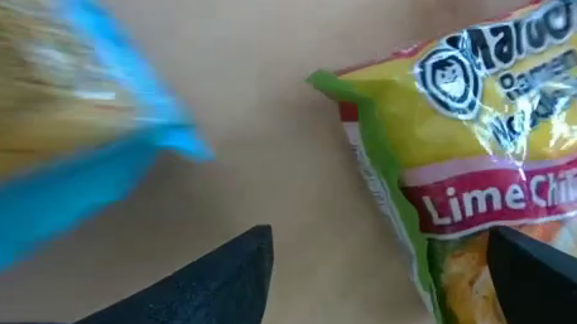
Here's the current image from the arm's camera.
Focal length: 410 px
Operator: Give me the side offset to the packet @ column 57, row 115, measured from the fingertips. [centimetres]
Robot: left by 6.1 cm
Operator: In the camera's picture, would you move the gripper up or down to point at the packet @ column 57, row 115?
Robot: up
